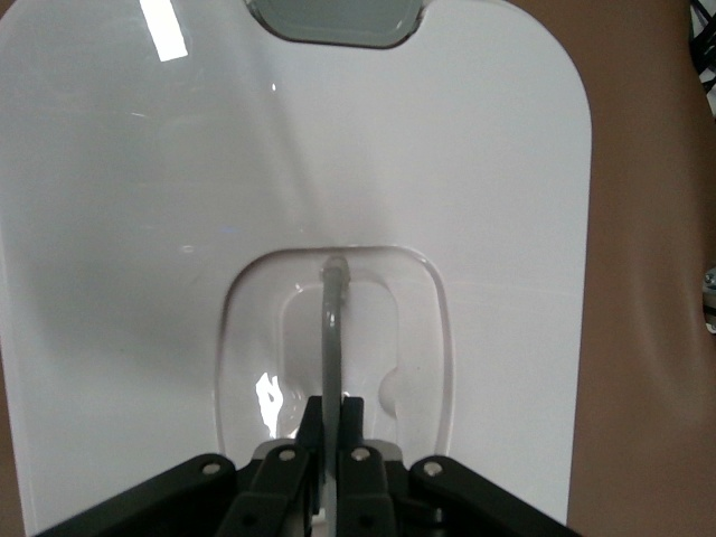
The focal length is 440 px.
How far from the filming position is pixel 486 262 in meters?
0.182

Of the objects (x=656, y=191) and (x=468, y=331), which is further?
(x=656, y=191)

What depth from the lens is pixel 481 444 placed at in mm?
192

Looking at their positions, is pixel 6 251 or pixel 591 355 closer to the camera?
pixel 6 251

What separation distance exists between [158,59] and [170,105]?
1.5 centimetres

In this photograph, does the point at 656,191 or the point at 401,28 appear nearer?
the point at 401,28

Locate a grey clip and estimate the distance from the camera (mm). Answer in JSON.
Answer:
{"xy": [336, 22], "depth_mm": 155}

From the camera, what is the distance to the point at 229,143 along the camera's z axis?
15.6 cm

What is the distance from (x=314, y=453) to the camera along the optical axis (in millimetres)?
125

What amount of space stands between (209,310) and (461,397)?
11.1cm

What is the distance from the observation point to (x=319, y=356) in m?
0.170

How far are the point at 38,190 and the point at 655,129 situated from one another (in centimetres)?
56.5

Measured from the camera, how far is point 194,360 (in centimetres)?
16.3

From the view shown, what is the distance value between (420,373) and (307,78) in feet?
0.406

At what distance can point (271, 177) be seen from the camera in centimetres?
15.9

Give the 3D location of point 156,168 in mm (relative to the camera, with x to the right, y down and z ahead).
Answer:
(-73, -37, 153)

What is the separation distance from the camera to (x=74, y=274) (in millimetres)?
148

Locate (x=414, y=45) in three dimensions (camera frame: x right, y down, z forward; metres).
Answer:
(0.020, -0.086, 0.163)
